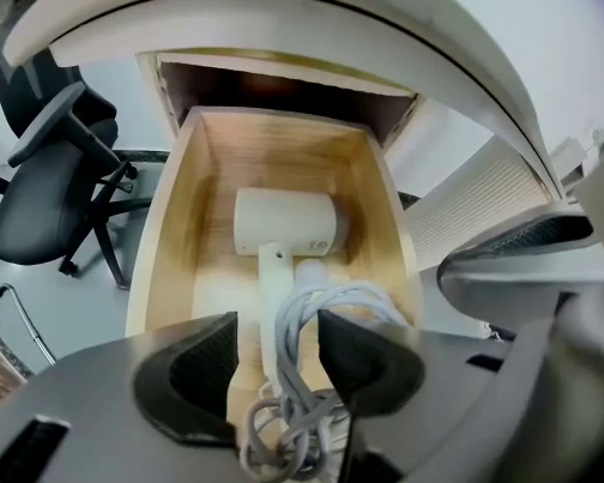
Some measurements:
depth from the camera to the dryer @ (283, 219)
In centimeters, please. 16.4 centimetres
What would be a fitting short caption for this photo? Gripper over a hair dryer in an open drawer
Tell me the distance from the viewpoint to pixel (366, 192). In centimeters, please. 20.1 centimetres
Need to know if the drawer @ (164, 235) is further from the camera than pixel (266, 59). yes
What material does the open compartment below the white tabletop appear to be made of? It appears to be made of light-coloured wood.
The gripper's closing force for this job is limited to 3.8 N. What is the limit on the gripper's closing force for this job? The closing force is limited to 3.8 N.
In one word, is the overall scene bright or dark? Bright
